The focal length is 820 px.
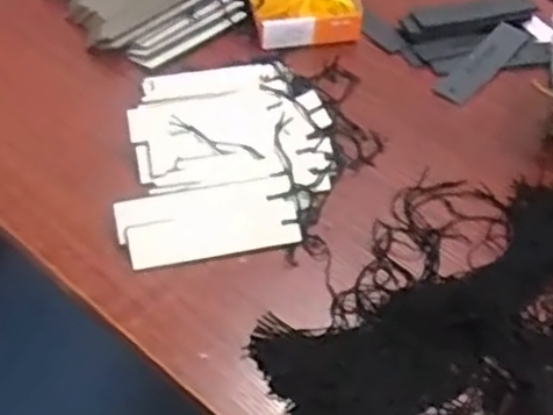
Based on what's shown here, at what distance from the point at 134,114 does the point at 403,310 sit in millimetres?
278

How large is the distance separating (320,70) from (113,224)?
27.4cm

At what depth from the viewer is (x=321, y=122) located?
2.256 ft

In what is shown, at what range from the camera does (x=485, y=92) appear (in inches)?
30.42

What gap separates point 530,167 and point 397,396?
0.902 ft

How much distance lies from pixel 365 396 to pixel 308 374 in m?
0.040

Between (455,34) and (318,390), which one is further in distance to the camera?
(455,34)

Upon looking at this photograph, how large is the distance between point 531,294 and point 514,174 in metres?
0.141

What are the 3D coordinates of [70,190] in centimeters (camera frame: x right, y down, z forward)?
(-16.7, -1.4, 65.8)

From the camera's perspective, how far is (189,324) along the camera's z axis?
56.3 cm

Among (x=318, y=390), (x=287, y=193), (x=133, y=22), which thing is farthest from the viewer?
(x=133, y=22)

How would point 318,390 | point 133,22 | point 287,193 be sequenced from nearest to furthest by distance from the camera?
point 318,390
point 287,193
point 133,22

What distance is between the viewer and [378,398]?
0.514m

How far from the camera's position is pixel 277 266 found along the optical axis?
0.603 metres

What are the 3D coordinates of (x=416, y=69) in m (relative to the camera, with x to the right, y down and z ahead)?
(0.133, -0.132, 0.793)

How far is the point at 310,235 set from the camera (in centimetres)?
62.2

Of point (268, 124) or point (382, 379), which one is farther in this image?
point (268, 124)

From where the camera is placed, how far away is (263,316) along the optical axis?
567 mm

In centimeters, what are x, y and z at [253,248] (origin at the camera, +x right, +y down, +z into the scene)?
(-1.7, 3.0, 61.1)

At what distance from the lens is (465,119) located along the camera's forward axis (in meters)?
0.751

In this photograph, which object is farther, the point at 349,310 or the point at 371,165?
the point at 371,165

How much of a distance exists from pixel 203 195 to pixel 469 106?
282 millimetres

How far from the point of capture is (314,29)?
78.9 centimetres
